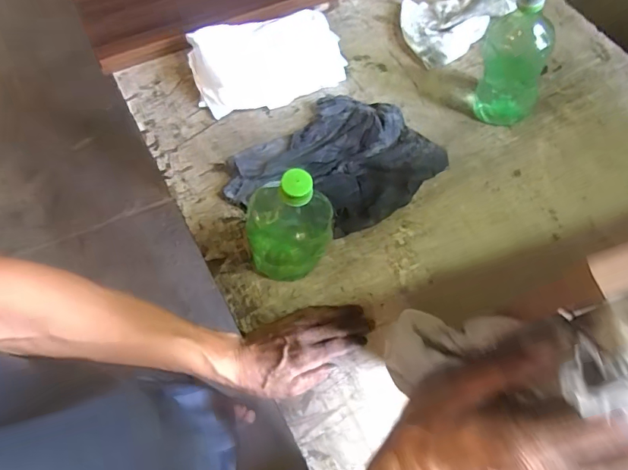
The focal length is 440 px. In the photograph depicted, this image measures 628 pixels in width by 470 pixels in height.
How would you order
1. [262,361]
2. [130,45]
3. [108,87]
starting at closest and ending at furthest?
[262,361], [130,45], [108,87]

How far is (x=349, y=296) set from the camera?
552 millimetres

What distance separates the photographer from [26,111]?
1.838 meters

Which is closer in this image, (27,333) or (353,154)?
(27,333)

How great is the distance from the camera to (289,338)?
482 millimetres

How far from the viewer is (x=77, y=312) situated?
0.369m

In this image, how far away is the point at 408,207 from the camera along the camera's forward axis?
600 millimetres

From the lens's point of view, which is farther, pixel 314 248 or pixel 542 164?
pixel 542 164

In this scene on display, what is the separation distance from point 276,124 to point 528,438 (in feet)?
1.849

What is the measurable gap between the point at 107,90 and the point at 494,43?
177.9 centimetres

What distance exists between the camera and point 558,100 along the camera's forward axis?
2.230 feet

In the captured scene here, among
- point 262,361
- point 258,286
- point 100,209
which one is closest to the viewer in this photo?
point 262,361

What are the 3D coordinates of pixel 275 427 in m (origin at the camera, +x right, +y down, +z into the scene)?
(-0.105, 0.531, 1.205)

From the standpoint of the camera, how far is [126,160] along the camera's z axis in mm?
1514

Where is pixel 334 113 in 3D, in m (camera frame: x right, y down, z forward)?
(0.032, -0.182, 0.649)

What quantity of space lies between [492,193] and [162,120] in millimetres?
504

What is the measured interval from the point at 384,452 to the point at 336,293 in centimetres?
28.8

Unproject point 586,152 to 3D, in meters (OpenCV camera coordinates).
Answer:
(0.408, -0.123, 0.634)

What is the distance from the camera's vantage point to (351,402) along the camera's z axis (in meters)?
0.498

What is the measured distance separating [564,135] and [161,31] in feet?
2.170

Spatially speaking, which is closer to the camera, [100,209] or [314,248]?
[314,248]

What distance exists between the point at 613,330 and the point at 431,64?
2.018 feet

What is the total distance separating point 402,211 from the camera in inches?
23.52
